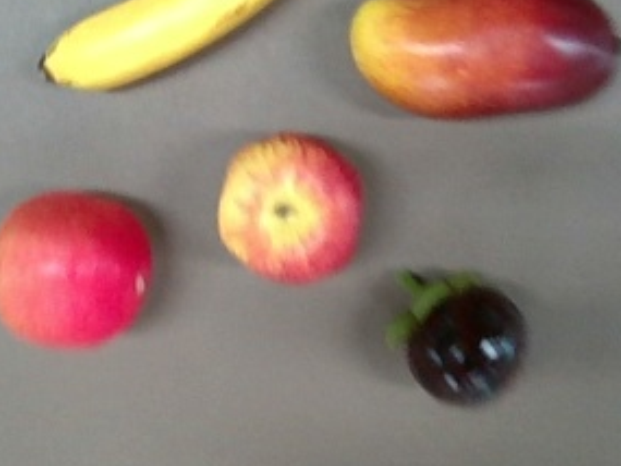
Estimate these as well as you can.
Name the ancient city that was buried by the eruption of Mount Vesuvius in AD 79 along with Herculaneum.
The city was Pompeii.

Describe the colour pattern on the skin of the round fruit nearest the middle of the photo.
Red and yellow streaks

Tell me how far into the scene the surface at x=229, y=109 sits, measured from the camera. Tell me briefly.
The scene depth at the surface at x=229, y=109 is 43.6 centimetres.

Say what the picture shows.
The picture shows a slightly blurry view from above of several fruits lying apart on a grey surface.

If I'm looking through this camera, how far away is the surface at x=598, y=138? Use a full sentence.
The estimated depth of the surface at x=598, y=138 from the camera is 43.4 centimetres.

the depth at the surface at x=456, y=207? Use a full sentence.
Measured from the camera, the surface at x=456, y=207 is 44.2 centimetres away.

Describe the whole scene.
Five pieces of fruit, or replicas of fruit, are spread out on a plain grey surface. A banana and a mango-like fruit are cut off by the top of the frame, with a round pinkish-red fruit at the left and a red and yellow apple near the middle. A dark, glossy round fruit with a green top sits at the lower right.

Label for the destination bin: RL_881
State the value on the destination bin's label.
The destination bin's label is RL_881.

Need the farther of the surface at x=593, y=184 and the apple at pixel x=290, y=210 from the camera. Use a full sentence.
Between the surface at x=593, y=184 and the apple at pixel x=290, y=210, the more distant from the lens is the surface at x=593, y=184.

